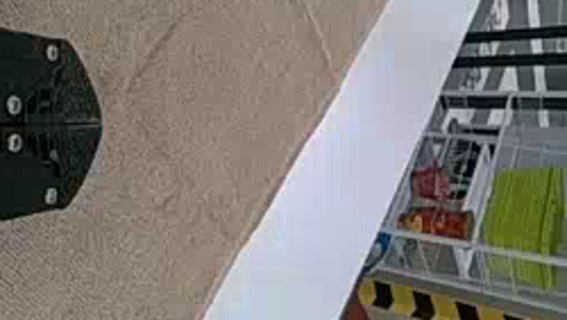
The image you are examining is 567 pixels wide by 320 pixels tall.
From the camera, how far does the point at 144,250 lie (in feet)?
1.001

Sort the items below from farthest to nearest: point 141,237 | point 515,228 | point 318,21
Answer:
point 515,228, point 318,21, point 141,237

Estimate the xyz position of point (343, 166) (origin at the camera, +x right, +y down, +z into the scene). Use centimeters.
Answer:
(6.0, 0.6, 50.4)

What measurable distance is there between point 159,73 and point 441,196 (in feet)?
5.240

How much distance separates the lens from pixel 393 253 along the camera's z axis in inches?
76.14

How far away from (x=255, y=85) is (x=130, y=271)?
16.3 cm

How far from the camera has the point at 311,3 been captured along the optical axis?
431 mm

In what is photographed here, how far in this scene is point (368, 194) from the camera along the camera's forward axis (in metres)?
0.553

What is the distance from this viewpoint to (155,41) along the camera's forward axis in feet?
0.967

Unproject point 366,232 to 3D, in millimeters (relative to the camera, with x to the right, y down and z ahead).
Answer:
(90, 79, 555)

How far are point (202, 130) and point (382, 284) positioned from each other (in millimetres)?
2147

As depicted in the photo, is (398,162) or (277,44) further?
(398,162)

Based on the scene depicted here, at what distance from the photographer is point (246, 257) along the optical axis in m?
0.387

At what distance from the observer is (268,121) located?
0.395m

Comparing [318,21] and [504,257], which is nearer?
[318,21]

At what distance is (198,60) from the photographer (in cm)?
32.6

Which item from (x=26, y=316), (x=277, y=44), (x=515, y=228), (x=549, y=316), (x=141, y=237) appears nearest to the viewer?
(x=26, y=316)

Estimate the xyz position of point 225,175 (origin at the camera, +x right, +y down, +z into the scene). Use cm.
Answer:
(-4.2, 1.1, 35.9)

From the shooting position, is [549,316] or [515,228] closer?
[515,228]

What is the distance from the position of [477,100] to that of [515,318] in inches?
36.49

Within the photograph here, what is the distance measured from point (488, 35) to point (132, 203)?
2198 mm

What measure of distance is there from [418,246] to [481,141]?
0.754 metres

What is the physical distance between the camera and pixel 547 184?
1595 millimetres
